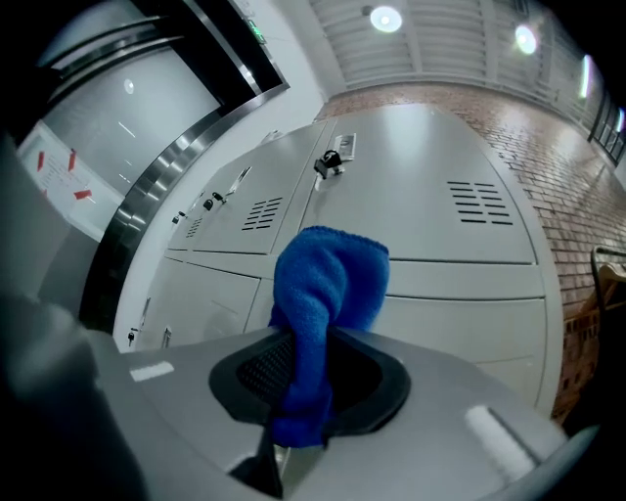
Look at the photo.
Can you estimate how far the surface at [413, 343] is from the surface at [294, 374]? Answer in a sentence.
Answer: I'd say 8.7cm.
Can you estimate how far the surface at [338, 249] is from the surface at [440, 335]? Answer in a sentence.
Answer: I'd say 9.8cm.
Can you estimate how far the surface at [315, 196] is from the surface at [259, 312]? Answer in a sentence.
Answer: I'd say 16.1cm.
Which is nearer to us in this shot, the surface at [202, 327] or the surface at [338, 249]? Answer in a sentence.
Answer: The surface at [338, 249] is closest.
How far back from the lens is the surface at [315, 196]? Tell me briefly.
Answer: 19.6cm.
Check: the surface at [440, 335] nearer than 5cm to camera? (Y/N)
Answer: N
